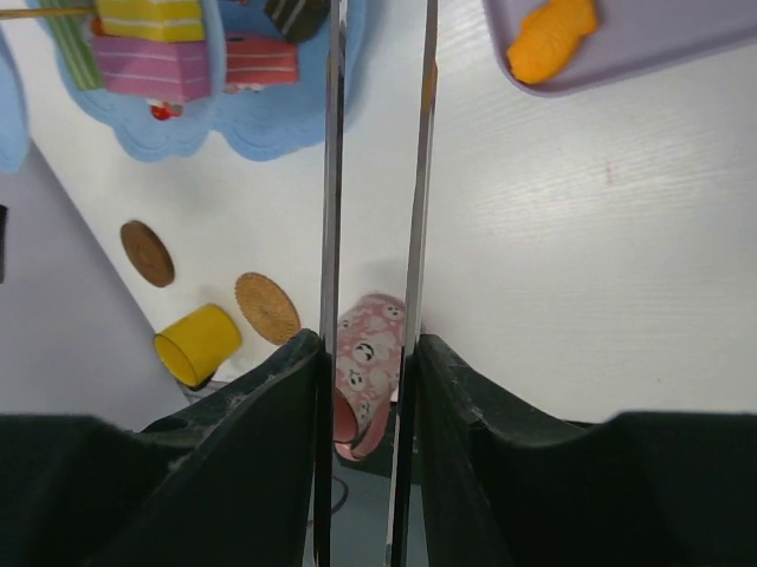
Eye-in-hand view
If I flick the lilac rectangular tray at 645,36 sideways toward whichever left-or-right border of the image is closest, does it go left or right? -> right
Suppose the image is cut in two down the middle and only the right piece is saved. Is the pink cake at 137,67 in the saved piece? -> no
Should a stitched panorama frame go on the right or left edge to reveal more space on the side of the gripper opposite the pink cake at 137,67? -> right
